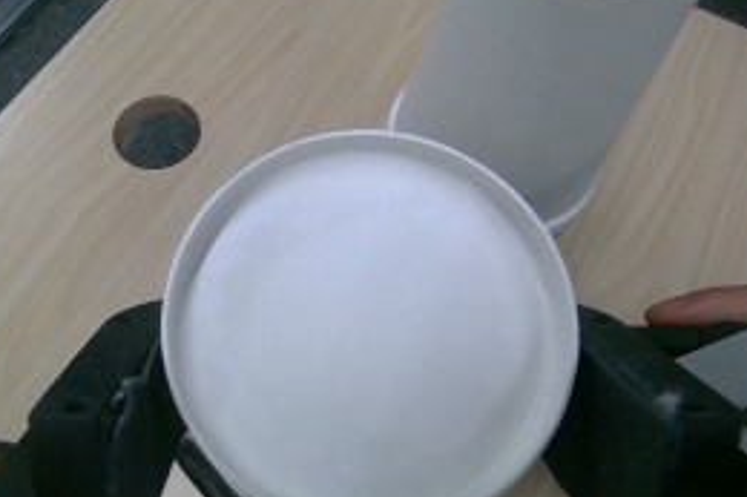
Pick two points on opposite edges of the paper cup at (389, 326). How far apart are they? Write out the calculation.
Actual size ≈ 5.5 cm
Edges: (177, 397), (564, 268)
Apparent size = √((564 − 177)² + (397 − 268)²) = 408 px
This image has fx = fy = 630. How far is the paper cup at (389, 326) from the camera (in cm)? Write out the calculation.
Depth = focal length × actual size ÷ apparent size = 630 × 5.5 ÷ 408 = 8.5 cm
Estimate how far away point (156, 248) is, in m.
0.329
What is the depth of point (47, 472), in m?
0.070
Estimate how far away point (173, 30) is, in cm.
37.8
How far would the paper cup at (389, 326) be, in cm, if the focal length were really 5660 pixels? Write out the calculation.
Depth = focal length × actual size ÷ apparent size = 5660 × 5.5 ÷ 408 = 76.3 cm
